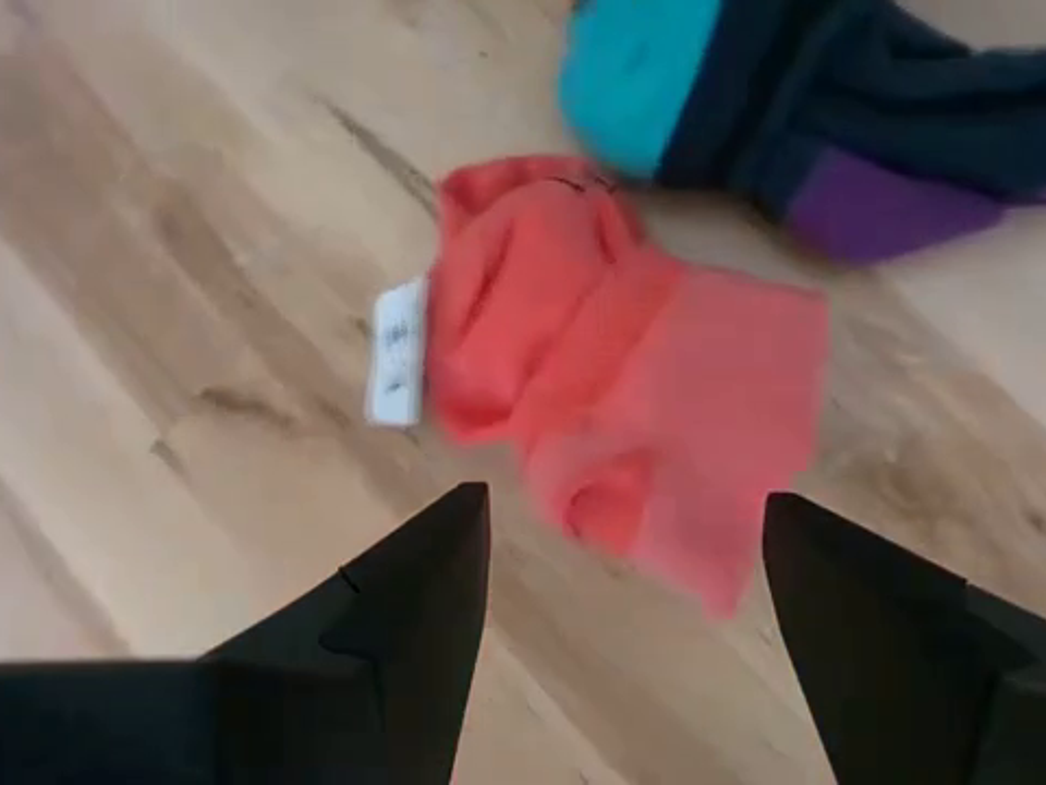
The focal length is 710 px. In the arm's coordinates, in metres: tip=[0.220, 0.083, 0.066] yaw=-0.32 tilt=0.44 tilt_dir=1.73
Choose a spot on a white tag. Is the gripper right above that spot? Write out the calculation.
White tag: pixel (393, 352)
Where the gripper would land: (650, 496)
Offset right in the picture ≈ -0.067 m
Offset up in the picture ≈ 0.031 m
Picture right, in the arm's axes = (cos(yaw), sin(yaw)) = (cos(-0.32), sin(-0.32)) = (0.949, -0.315)
Picture up, in the arm's axes = (-sin(yaw), cos(yaw)) = (0.315, 0.949)
Move = offset right · picture right + offset up · picture up = -0.067 · (0.949, -0.315) + 0.031 · (0.315, 0.949) = (-0.054, 0.051) m
Goal = tip + move = (0.220, 0.083) + (-0.054, 0.051) = (0.166, 0.134) m
Length of the move = √((-0.054)² + 0.051²) = 0.074 m
Lined up (within 0.02 m)? 0.074 ≥ 0.02, so no
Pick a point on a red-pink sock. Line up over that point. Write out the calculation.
Red-pink sock: pixel (617, 380)
Where the gripper would land: (650, 496)
Offset right in the picture ≈ -0.007 m
Offset up in the picture ≈ 0.023 m
Picture right, in the arm's axes = (cos(yaw), sin(yaw)) = (cos(-0.32), sin(-0.32)) = (0.949, -0.315)
Picture up, in the arm's axes = (-sin(yaw), cos(yaw)) = (0.315, 0.949)
Move = offset right · picture right + offset up · picture up = -0.007 · (0.949, -0.315) + 0.023 · (0.315, 0.949) = (0.001, 0.024) m
Goal = tip + move = (0.220, 0.083) + (0.001, 0.024) = (0.221, 0.107) m
Length of the move = √(0.001² + 0.024²) = 0.024 m
Already lined up (within 0.02 m)? 0.024 ≥ 0.02, so no
